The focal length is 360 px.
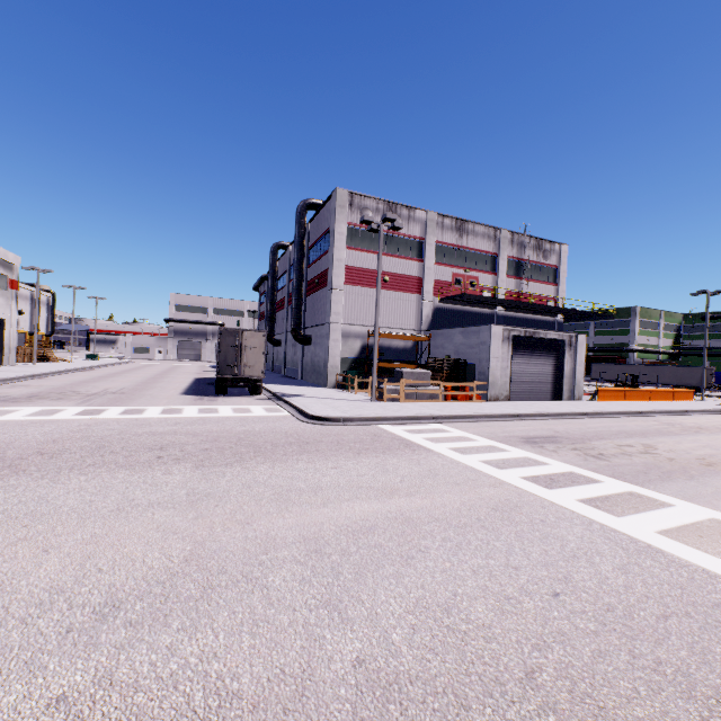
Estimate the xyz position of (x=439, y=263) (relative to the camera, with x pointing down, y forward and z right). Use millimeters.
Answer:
(-8342, 30859, 6799)

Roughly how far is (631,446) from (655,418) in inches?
433

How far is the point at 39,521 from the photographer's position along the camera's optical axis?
5.32 m

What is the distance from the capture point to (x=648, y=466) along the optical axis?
10039 millimetres

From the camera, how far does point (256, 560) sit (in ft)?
15.0

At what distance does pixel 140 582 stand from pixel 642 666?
199 inches

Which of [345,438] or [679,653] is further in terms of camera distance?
[345,438]

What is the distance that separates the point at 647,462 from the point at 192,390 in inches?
916

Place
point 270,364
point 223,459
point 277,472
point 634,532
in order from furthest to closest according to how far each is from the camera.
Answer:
point 270,364
point 223,459
point 277,472
point 634,532

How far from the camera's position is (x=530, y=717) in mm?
2711

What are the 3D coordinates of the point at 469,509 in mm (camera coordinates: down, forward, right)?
(2690, 6496, 1959)

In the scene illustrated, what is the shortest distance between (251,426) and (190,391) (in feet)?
39.4

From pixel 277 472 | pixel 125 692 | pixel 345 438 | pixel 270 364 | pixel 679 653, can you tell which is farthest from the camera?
pixel 270 364

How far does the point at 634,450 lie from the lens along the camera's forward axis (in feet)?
39.8

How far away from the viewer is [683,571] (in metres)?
4.80

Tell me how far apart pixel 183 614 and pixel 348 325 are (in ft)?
81.0

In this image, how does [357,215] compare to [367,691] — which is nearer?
[367,691]

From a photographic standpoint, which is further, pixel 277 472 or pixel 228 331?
pixel 228 331

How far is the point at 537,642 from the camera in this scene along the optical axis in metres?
3.45

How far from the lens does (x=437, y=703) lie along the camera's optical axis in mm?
2781

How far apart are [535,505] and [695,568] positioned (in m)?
2.31

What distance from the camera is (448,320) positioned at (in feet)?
103

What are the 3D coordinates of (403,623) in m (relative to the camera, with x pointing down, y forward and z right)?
(2.63, 3.61, 0.43)
